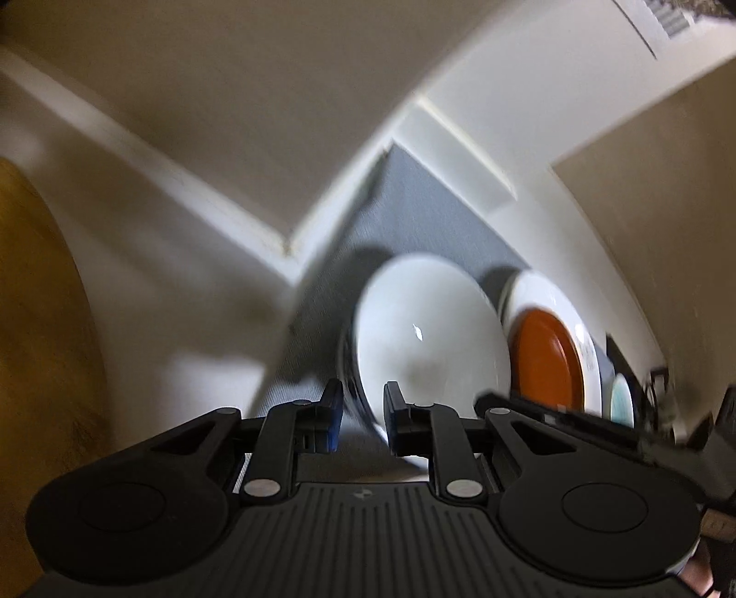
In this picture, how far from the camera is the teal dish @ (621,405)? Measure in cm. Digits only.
38.3
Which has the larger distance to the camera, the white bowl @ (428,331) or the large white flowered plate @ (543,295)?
large white flowered plate
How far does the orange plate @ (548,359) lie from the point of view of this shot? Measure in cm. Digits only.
32.6
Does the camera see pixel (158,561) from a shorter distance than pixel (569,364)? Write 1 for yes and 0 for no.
1
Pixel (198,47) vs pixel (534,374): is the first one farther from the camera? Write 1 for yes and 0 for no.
0
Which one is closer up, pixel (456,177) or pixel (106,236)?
pixel (106,236)
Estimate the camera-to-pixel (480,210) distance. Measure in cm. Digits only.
34.8
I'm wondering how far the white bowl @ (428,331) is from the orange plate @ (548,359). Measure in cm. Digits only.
20.6
